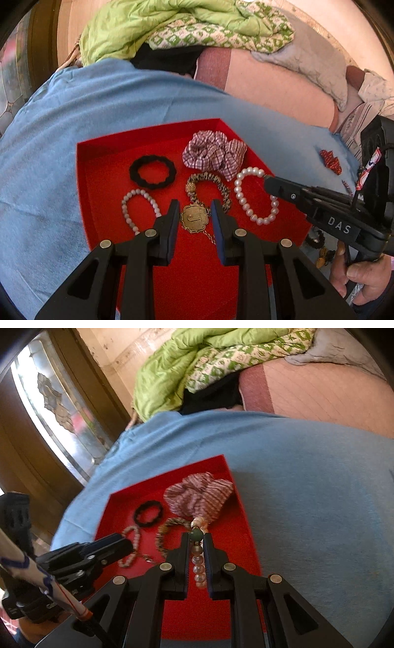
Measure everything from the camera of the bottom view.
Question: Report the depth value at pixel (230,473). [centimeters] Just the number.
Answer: 19.8

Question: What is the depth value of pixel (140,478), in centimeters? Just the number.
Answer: 34.2

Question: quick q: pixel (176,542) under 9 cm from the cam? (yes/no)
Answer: No

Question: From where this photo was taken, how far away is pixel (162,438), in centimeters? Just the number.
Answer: 41.1

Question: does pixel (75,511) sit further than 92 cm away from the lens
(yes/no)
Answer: No

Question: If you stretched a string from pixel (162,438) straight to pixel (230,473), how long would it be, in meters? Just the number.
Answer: 0.291

